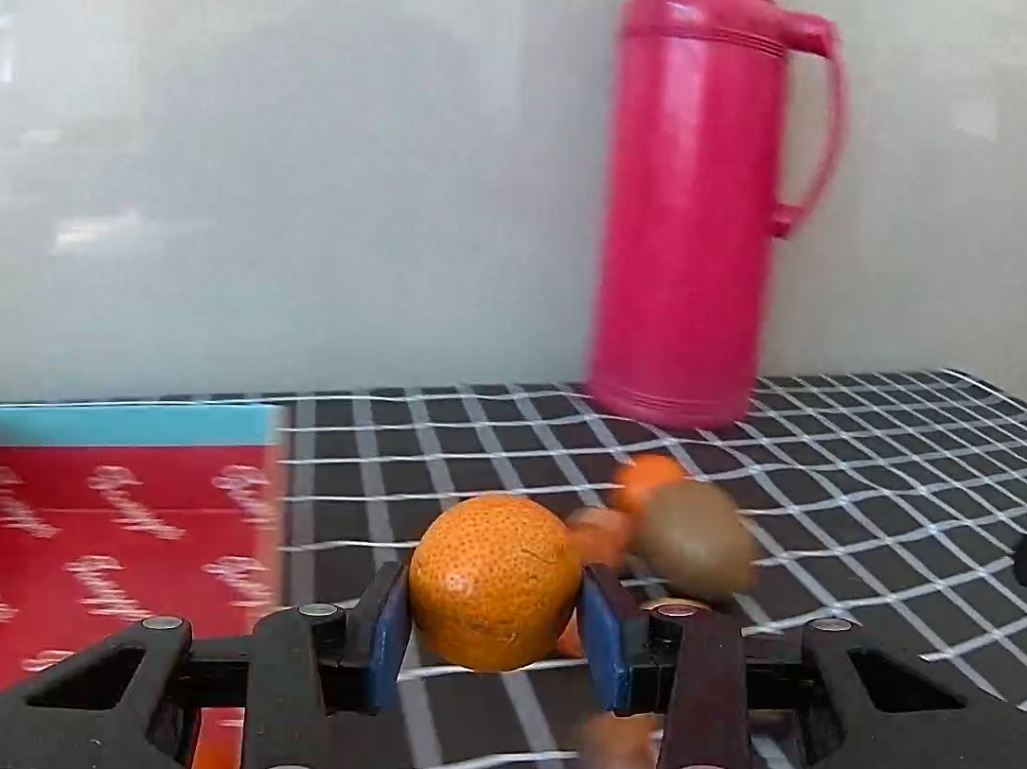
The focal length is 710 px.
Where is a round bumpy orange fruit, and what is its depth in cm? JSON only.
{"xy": [494, 573], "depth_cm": 12.6}
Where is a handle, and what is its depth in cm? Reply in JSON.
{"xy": [815, 35], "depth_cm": 40.4}
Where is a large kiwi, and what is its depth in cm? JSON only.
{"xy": [694, 539], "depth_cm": 28.5}
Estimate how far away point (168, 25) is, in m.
0.422
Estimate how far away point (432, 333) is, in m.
0.551
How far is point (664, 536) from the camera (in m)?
0.292
